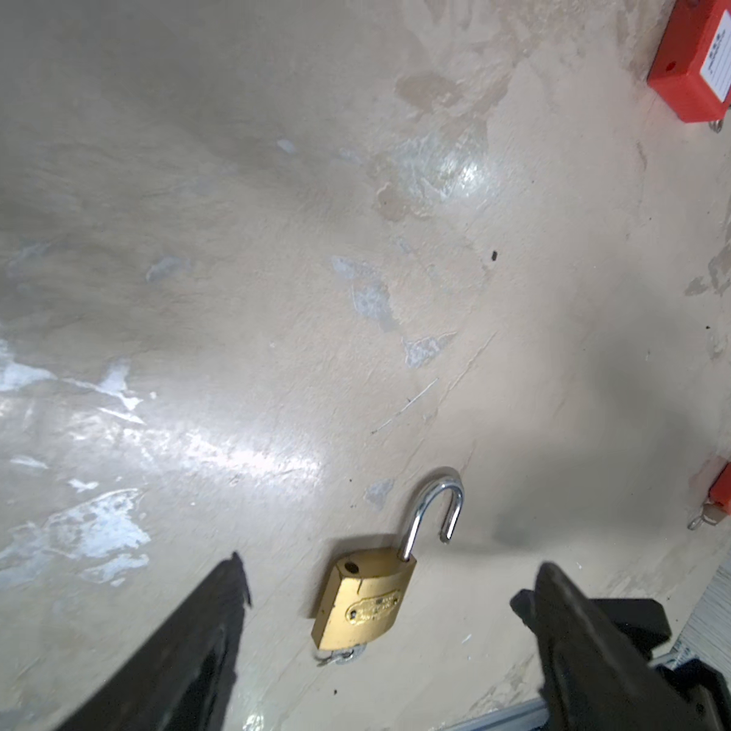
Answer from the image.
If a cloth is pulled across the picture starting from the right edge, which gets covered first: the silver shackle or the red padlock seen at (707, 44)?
the red padlock
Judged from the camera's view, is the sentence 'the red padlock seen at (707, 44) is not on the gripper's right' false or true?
false
